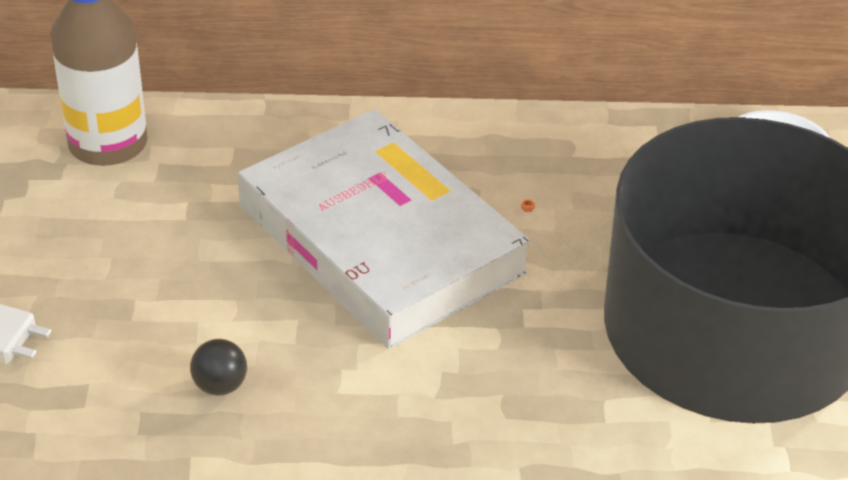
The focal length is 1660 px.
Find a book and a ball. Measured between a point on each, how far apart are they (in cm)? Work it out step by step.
Book: at (383, 226), depth ≈ 124.1 cm
Ball: at (218, 367), depth ≈ 113.3 cm
Gap across the image ≈ 14.7 cm
Depth gap = 124.1 - 113.3 = 10.8 cm
Straight-line distance = sqrt(gap across the image^2 + depth gap^2) = sqrt(14.7^2 + 10.8^2) = 18.2 cm
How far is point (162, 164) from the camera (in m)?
1.338
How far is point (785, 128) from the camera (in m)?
1.214
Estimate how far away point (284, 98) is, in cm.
140.4
